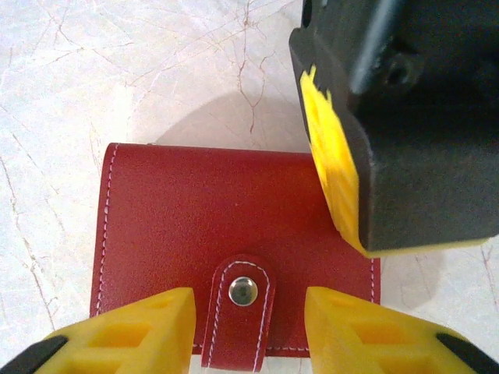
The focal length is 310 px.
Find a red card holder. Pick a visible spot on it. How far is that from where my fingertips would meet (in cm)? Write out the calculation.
Where the fingertips would meet: at (250, 303), depth ≈ 9.3 cm
Red card holder: at (199, 218), depth ≈ 10.4 cm
Forward = object depth - fingertip depth = 10.4 - 9.3 = 1.1 cm
Right of the fingertips ≈ -1.7 cm
Down from the fingertips ≈ -2.5 cm
Distance = sqrt(forward^2 + right^2 + down^2) = sqrt(1.1^2 + (-1.7)^2 + (-2.5)^2) = 3.2 cm
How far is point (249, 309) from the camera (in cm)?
9.7
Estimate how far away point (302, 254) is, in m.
0.105
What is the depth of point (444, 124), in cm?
5.0
